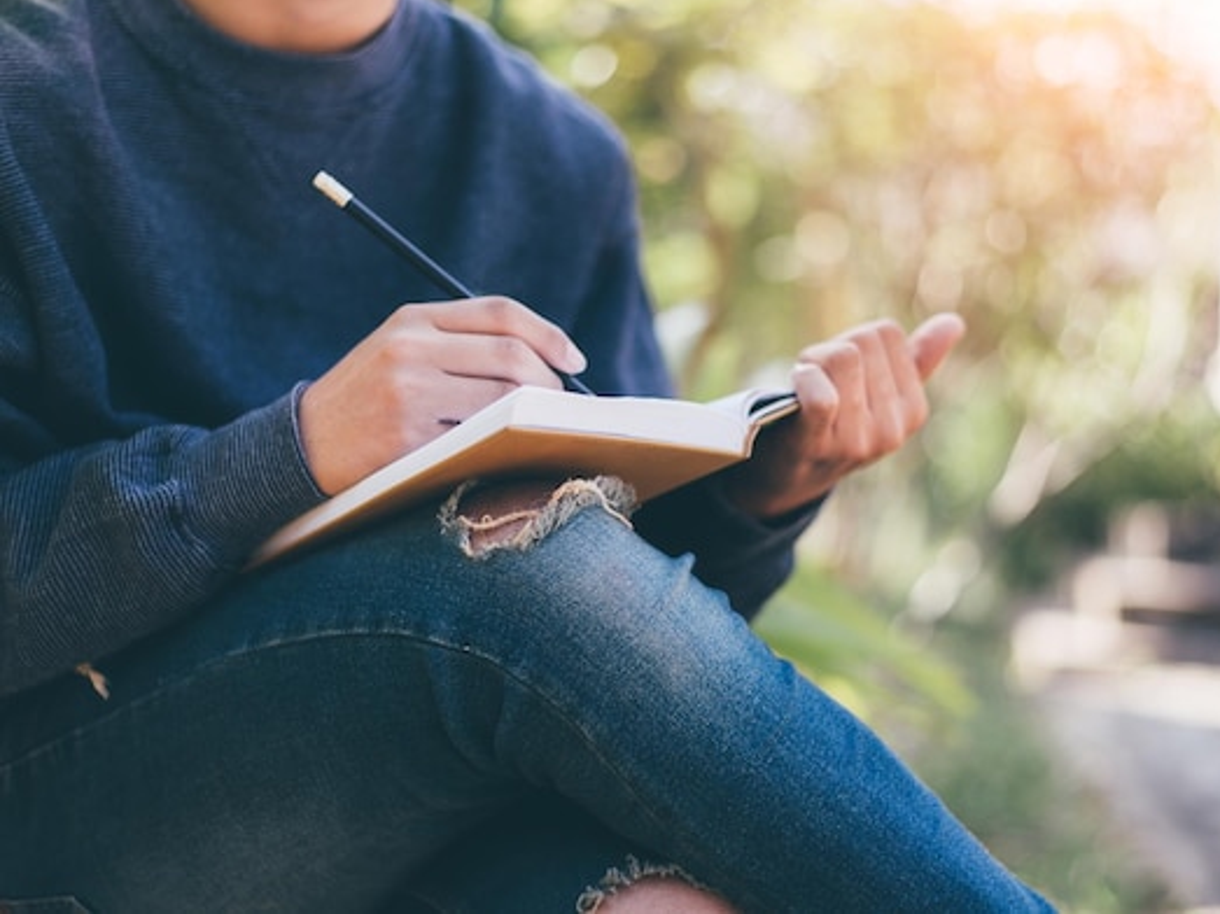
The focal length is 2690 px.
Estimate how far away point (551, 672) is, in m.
1.02
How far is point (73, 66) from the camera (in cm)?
121.4
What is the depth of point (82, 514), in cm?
108.9
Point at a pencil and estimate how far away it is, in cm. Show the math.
Position in the image: (411, 252)
Endpoints: (316, 176), (591, 395)
Size in pixels = sqrt((591 - 316)^2 + (395 - 176)^2) = 352 px
Real size ≈ 15.0 cm
Distance = focal length * real size / size in pixels = 2690 * 15.0 / 352 = 114.6 cm
